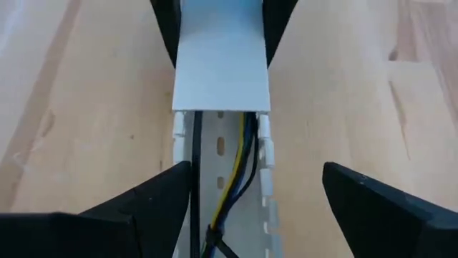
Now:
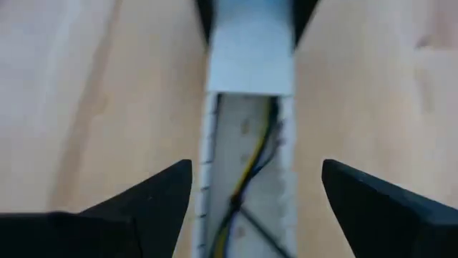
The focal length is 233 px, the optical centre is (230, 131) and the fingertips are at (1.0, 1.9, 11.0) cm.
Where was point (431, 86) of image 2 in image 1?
[404, 97]
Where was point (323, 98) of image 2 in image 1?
[298, 111]
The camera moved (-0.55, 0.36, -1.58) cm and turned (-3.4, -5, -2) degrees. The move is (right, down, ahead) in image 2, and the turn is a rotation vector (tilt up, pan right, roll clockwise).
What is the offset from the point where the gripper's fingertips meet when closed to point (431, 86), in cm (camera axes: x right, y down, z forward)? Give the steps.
Same point in image 1: (404, 97)
Lens distortion: small
Corrected for the turn = (404, 97) rotated by (3.4, 5, 2) degrees = (442, 87)
Shift in x = 442 − 431 = 11 px
Pixels from centre = 442 − 230 = 212 px
Depth = (focal length × move right − pixels from centre × move ahead) ÷ shift = (233 × (-0.55) − 212 × (-1.58)) ÷ 11 = (-128.15 − (-334.96)) ÷ 11 = 206.81 ÷ 11 = 18.8 cm
Right of the camera ≈ 16.4 cm
Down from the camera ≈ -3.7 cm
From the fingertips = (right, down, depth) − fingertips = (16.4, -3.7, 18.8) − (1.0, 1.9, 11.0) = (15.4, -5.6, 7.8) cm
Between the fingers? no
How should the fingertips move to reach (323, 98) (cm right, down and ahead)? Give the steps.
Same point in image 1: (298, 111)
Lens distortion: small
Corrected for the turn = (298, 111) rotated by (3.4, 5, 2) degrees = (322, 99)
Shift in x = 322 − 323 = -1 px, too small to triangulate
Estimated depth ≈ 18.0 cm
Right of the camera = (x − centre x) × depth ÷ focal length = (323 − 230) × 18.0 ÷ 233 = 7.2 cm
Down from the camera = (y − centre y) × depth ÷ focal length = (98 − 131) × 18.0 ÷ 233 = -2.5 cm
From the fingertips = (right, down, depth) − fingertips = (7.2, -2.5, 18.0) − (1.0, 1.9, 11.0) = (6.2, -4.4, 7.0) cm
Between the fingers? no
